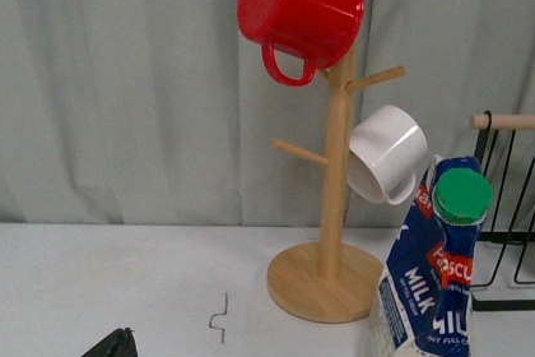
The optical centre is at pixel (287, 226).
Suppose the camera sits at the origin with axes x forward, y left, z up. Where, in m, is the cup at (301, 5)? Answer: [0.353, -0.010, 0.154]
